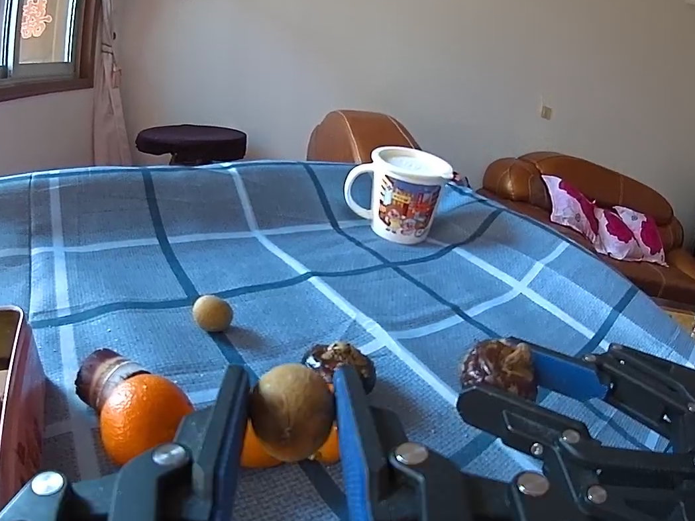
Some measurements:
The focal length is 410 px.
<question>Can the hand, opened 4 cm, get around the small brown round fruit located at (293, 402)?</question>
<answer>Yes</answer>
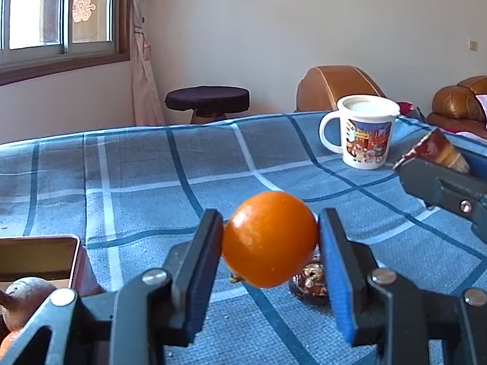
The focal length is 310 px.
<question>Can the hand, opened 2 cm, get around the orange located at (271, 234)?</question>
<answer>No</answer>
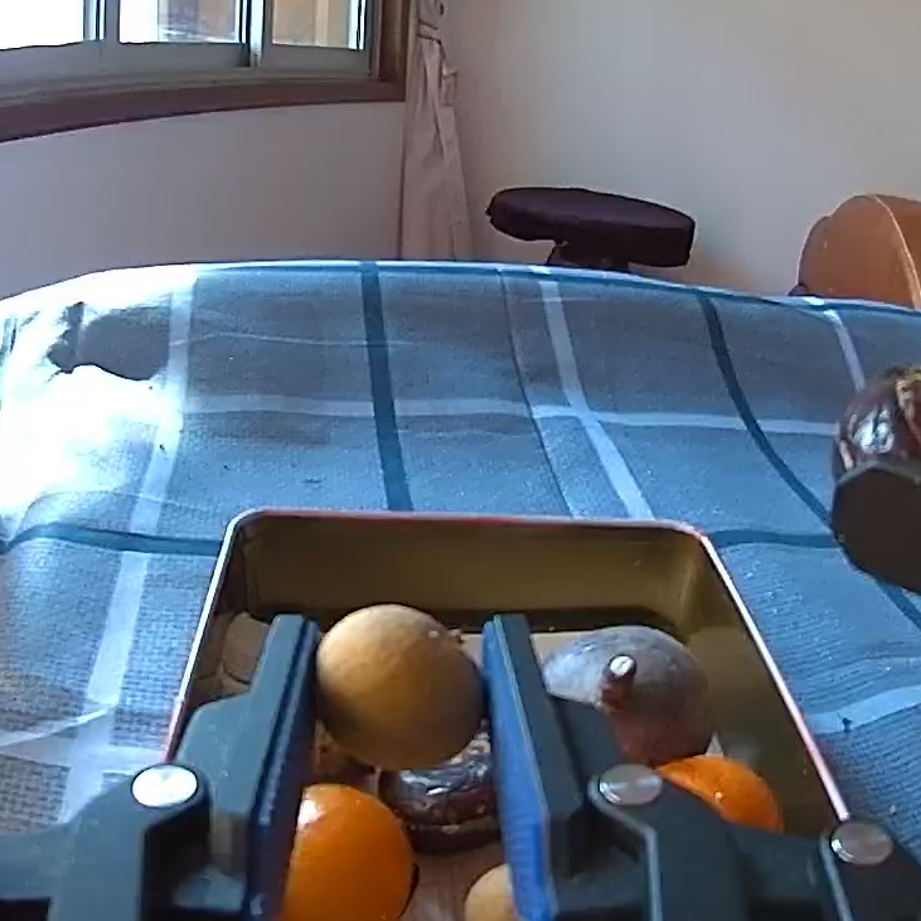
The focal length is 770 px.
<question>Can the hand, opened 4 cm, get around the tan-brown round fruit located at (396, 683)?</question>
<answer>Yes</answer>
